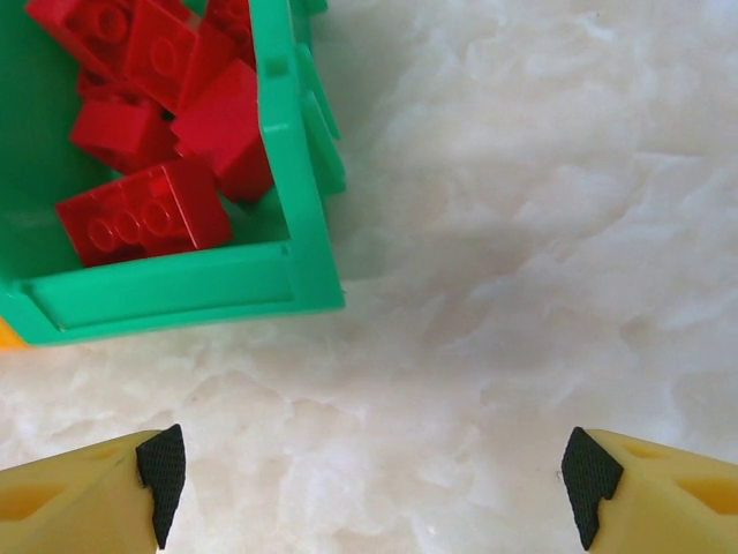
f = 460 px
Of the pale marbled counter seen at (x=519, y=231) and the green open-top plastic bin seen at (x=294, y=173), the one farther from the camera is the pale marbled counter.
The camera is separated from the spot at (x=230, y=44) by 0.172 meters.
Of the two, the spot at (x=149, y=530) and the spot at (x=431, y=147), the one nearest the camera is the spot at (x=149, y=530).
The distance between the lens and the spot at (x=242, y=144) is 0.165 meters.
